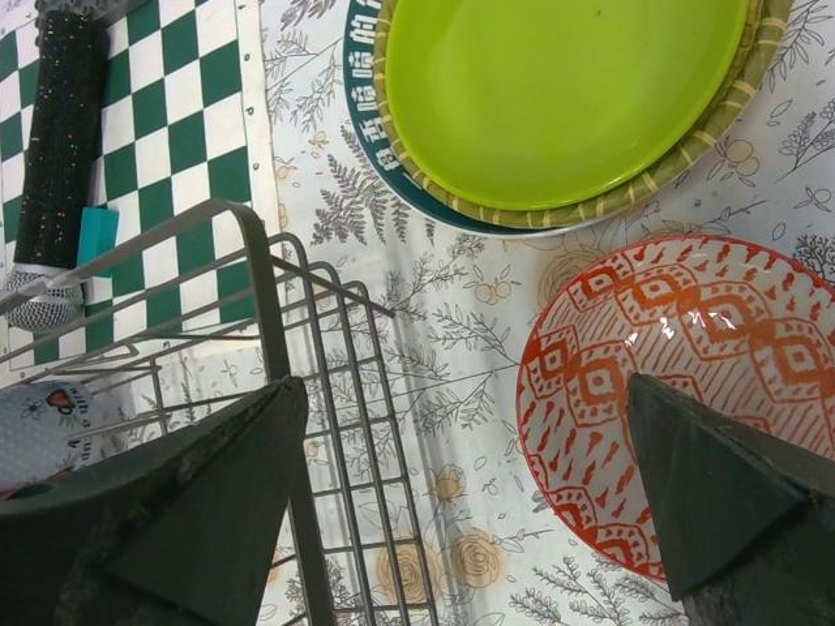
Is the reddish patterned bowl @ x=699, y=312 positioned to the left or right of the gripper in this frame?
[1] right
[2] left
1
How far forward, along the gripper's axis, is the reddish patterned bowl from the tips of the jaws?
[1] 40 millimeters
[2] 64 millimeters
2
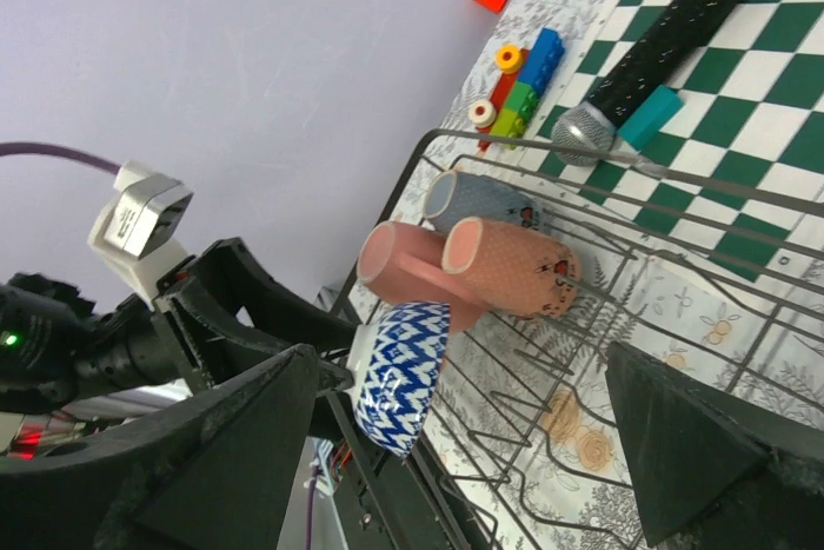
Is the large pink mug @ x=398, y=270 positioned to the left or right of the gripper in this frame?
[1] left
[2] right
1
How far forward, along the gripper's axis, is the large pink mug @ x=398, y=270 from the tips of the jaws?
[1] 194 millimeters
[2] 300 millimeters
1
